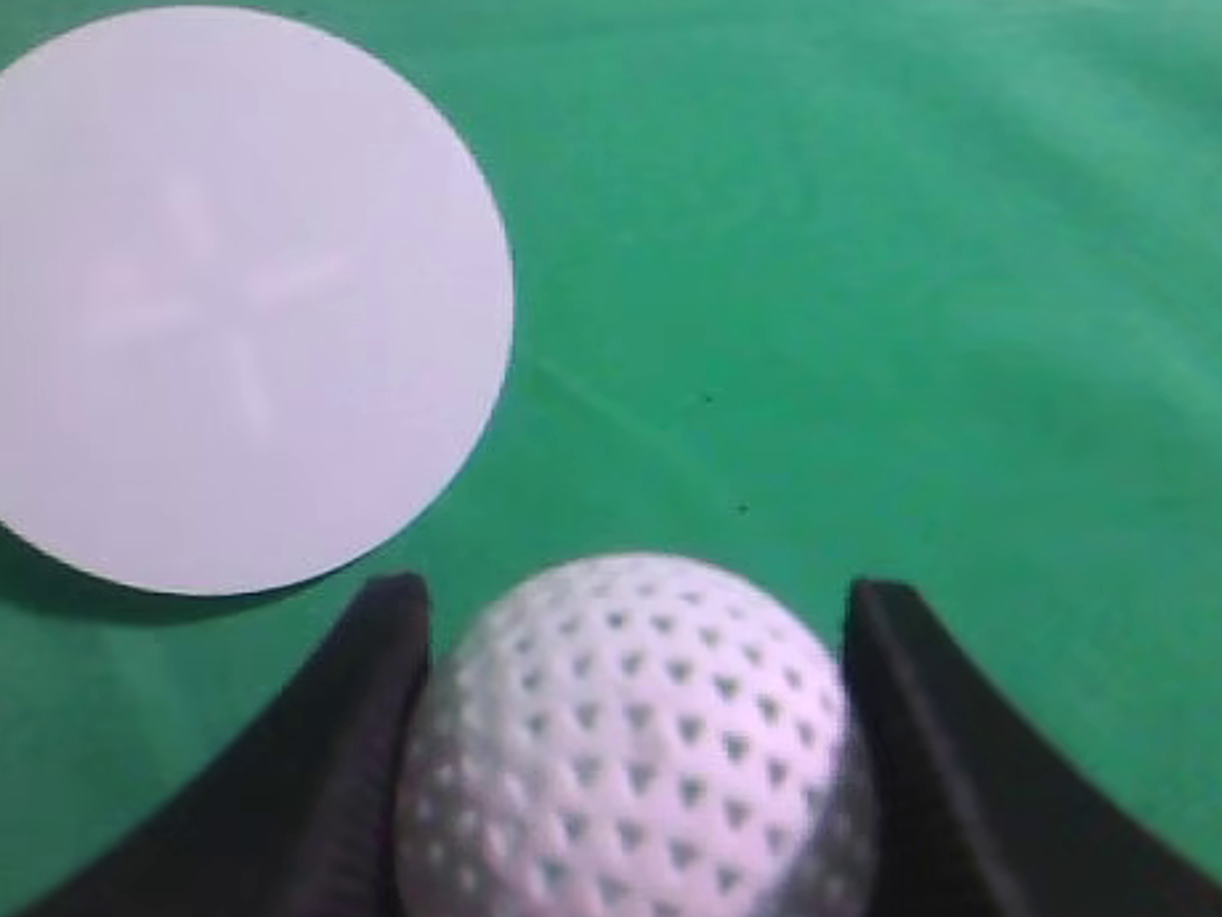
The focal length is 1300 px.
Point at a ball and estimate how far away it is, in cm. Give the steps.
Position in the image: (636, 798)
Edges: (399, 790), (872, 790)
Size in the image = 872 - 399 = 473 px
Real size ≈ 3.5 cm
Depth = focal length * real size / size in the image = 1300 * 3.5 / 473 = 9.6 cm
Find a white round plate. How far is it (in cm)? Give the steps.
Position in the image: (205, 293)
Edges: (201, 9), (201, 594)
Size in the image = 594 - 9 = 585 px
Real size ≈ 11.8 cm
Depth = focal length * real size / size in the image = 1300 * 11.8 / 585 = 26.2 cm
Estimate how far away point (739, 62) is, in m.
0.284
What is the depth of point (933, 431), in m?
0.280
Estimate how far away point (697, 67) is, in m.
0.283
